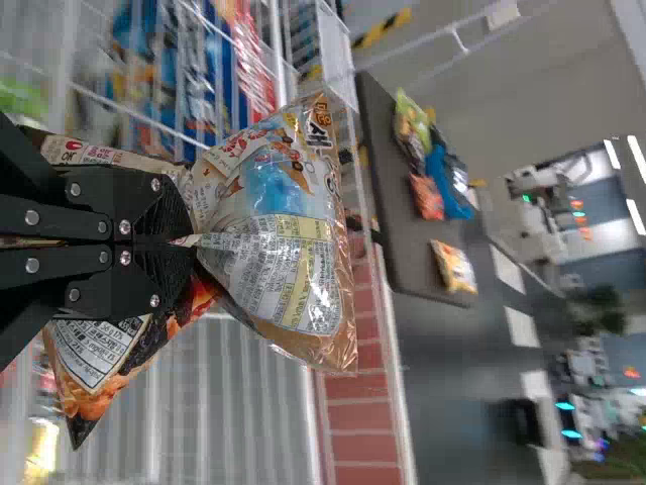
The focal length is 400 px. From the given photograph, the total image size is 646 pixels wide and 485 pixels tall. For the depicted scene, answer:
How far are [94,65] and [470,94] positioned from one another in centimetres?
153.4

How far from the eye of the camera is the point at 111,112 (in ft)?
1.602

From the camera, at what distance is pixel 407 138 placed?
1.388m

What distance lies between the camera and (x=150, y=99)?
478 millimetres

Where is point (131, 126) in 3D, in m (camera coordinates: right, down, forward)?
(-0.237, -0.138, 0.479)

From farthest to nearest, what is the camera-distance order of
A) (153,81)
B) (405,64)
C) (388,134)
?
(405,64)
(388,134)
(153,81)

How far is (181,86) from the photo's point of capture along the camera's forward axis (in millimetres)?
471

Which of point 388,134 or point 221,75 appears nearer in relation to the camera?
point 221,75

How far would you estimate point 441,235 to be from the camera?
4.912 feet

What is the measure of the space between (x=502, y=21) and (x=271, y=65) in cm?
150.5

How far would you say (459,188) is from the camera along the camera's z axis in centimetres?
168.8

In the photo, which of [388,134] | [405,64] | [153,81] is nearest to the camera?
[153,81]

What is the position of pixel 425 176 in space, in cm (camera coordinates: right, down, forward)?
(37.0, -24.2, 150.3)

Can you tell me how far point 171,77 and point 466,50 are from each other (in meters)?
1.453

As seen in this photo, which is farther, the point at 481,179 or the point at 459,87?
the point at 481,179

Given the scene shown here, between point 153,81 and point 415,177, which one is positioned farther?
point 415,177

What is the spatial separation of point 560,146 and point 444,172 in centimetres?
86.8

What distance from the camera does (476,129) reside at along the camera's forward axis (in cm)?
183.0

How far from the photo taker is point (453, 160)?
1.699 metres

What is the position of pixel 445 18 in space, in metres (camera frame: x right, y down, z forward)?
(0.561, -1.054, 1.874)

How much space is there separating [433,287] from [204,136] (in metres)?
0.993

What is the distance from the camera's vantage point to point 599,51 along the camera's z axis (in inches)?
56.21

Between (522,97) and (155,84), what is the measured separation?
1.591 m
